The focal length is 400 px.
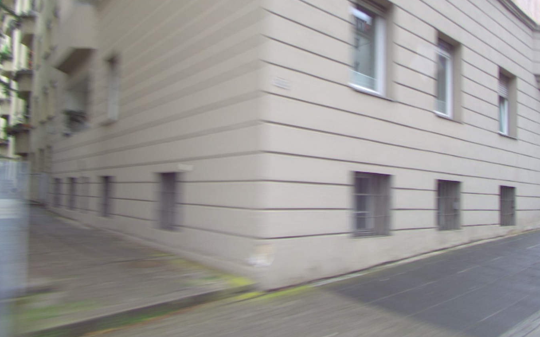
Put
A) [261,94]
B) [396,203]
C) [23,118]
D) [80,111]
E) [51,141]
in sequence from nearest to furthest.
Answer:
[261,94] < [396,203] < [80,111] < [51,141] < [23,118]

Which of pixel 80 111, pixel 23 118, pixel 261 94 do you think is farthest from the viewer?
pixel 23 118

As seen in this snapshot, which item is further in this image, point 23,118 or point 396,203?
point 23,118

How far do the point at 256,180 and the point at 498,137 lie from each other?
22.9 feet

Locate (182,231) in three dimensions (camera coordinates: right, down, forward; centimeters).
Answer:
(-134, 94, 606)

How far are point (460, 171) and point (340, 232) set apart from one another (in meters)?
4.11

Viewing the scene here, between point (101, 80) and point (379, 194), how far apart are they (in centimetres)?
721

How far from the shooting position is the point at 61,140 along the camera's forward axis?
12.6 m

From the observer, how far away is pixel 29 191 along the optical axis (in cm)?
2049

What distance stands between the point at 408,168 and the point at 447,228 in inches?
72.9

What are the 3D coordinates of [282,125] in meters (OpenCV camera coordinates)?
(0.16, -0.51, 4.88)

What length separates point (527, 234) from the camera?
9.31m

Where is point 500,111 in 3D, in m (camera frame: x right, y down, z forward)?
(5.40, -1.29, 9.37)

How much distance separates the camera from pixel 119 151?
8464 mm

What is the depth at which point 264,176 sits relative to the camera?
15.3ft

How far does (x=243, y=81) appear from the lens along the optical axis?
507cm

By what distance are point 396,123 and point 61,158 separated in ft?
34.5

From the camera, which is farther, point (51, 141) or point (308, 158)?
point (51, 141)

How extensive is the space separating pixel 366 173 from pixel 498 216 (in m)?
5.92

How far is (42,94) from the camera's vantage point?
19134 mm

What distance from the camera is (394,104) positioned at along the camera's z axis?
6.48m

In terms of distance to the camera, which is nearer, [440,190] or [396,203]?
[396,203]

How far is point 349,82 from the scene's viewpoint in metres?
5.75
